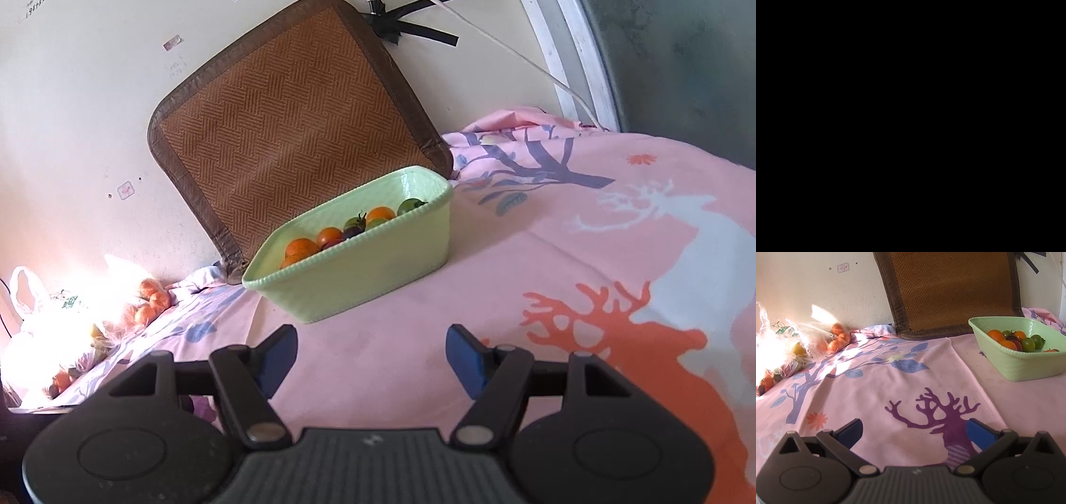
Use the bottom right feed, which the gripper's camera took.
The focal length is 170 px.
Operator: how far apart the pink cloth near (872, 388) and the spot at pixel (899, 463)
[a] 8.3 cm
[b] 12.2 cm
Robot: b
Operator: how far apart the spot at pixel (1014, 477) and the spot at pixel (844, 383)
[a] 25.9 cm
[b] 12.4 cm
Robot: a
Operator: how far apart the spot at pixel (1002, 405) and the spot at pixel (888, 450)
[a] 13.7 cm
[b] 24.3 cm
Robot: a
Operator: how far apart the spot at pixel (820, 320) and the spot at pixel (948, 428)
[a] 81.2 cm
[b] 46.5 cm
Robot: b
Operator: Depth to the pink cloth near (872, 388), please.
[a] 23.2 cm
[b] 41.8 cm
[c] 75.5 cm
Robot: a
